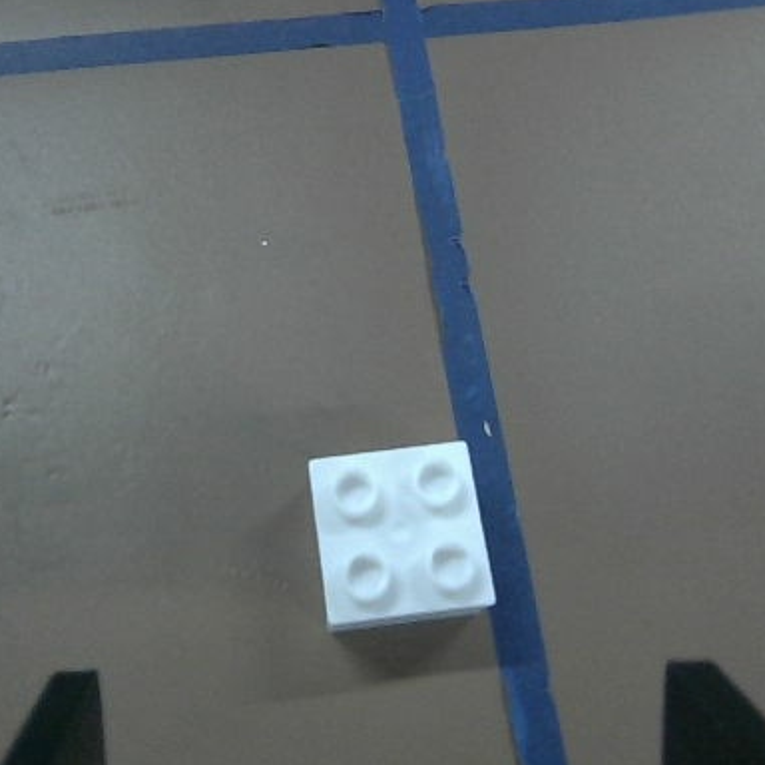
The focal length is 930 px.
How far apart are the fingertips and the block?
About 34 mm.
